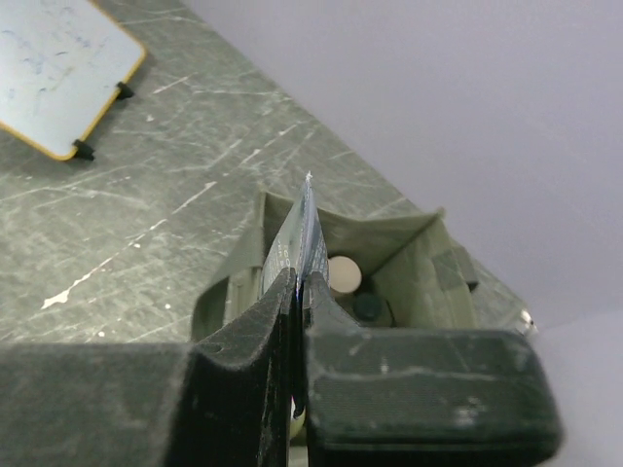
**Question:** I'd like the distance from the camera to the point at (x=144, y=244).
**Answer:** 61.1 centimeters

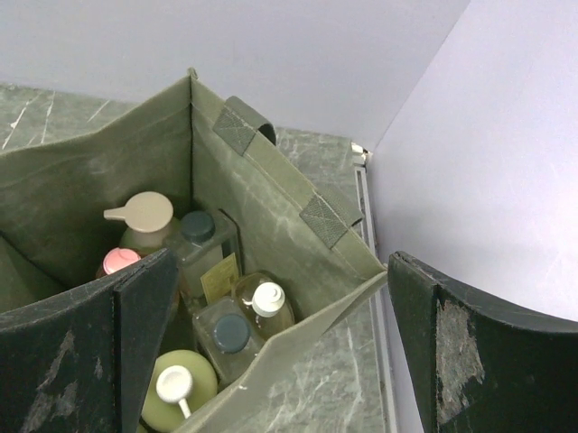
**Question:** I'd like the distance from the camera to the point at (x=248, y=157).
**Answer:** 31.1 centimeters

